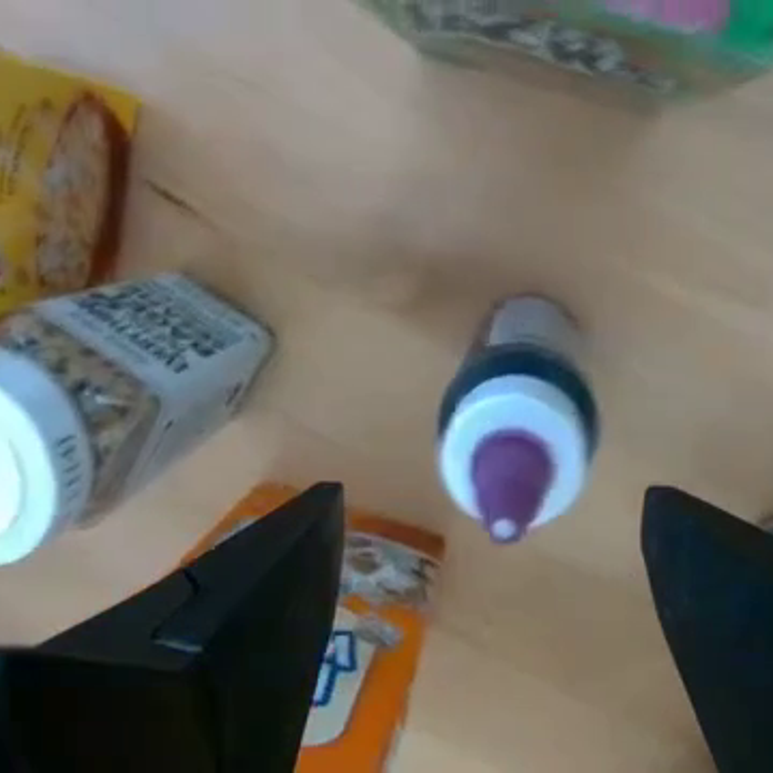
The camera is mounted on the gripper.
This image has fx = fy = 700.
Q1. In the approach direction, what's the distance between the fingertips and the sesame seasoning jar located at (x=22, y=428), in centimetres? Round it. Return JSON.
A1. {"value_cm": 3}

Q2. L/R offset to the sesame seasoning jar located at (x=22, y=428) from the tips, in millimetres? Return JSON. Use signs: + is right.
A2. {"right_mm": -88}

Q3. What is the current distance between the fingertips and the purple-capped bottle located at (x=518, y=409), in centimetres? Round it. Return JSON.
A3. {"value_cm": 3}

